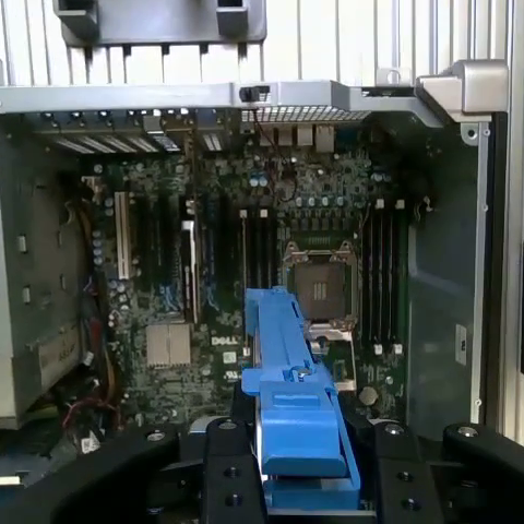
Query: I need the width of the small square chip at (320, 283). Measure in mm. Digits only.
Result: 50
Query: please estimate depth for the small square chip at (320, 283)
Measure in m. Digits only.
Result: 0.450
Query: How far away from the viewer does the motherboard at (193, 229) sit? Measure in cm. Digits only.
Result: 37.2
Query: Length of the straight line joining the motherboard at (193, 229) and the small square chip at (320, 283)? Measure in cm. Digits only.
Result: 15.2
